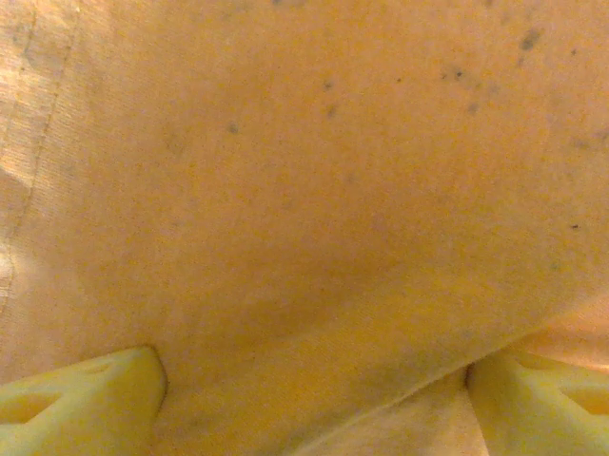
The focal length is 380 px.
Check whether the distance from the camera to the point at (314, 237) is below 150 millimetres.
yes
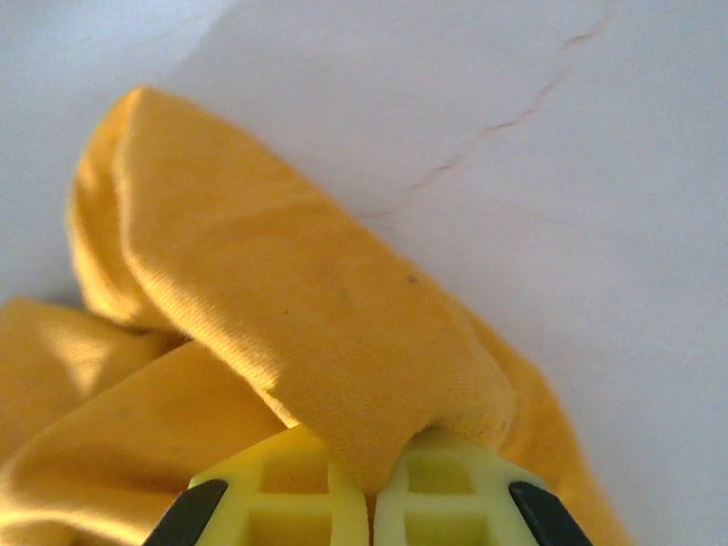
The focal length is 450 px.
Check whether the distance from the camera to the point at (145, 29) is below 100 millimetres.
no
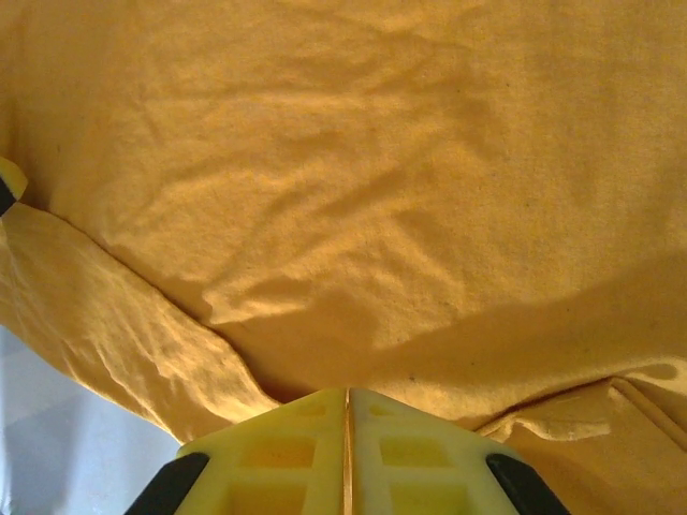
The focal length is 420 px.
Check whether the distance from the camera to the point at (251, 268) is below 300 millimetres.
yes
